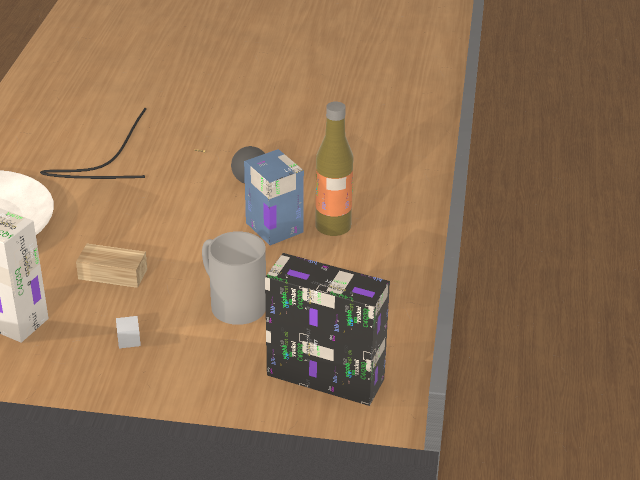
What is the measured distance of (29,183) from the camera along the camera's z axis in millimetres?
2181

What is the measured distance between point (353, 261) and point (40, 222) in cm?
52.1

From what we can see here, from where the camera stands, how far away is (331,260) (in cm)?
205.2

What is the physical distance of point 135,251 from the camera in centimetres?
200.6

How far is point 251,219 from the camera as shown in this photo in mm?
2106

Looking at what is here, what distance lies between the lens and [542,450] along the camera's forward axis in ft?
9.590

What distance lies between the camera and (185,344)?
74.21 inches

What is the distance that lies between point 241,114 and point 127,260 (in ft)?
1.722

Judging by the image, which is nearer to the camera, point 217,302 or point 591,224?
point 217,302

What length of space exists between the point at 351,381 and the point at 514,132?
7.834ft

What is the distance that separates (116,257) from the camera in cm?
199.3

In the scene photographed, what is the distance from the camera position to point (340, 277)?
1724 millimetres

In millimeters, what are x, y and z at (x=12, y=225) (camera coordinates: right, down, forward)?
(-438, -21, 1806)

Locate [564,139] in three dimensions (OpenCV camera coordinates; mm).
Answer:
(770, -316, 3995)

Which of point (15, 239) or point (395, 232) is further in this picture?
point (395, 232)

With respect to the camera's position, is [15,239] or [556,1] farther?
[556,1]

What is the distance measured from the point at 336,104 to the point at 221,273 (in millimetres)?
337

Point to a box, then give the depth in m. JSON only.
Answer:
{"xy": [326, 328], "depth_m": 1.732}
